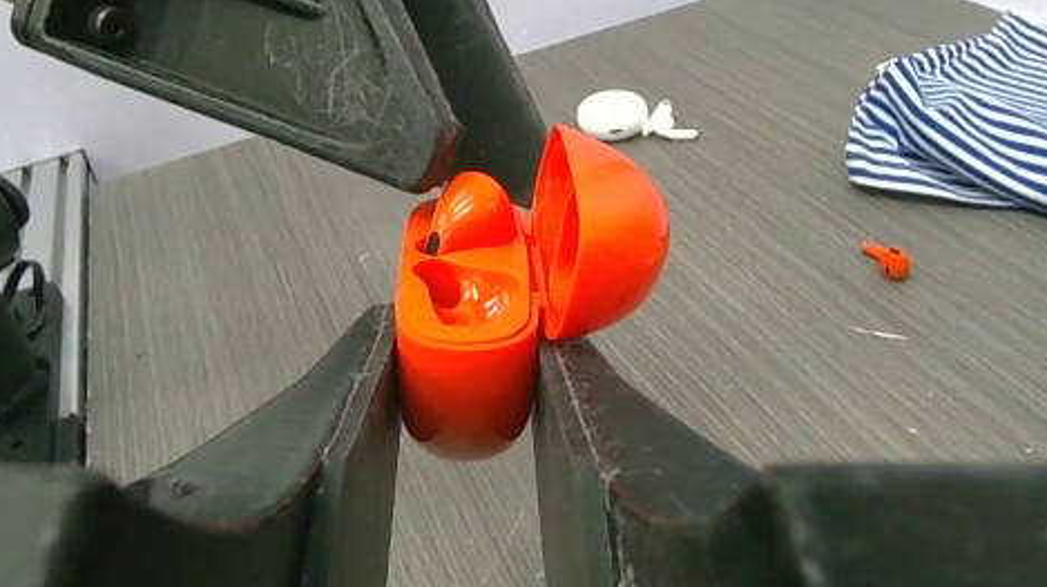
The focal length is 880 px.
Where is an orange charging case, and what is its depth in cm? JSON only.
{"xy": [498, 277], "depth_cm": 13.1}
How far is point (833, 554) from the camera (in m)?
0.032
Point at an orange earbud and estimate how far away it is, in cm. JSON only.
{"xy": [896, 266], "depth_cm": 44.2}
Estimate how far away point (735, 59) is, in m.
0.684
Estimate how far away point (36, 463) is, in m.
0.418
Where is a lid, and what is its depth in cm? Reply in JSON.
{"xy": [597, 210], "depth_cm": 11.9}
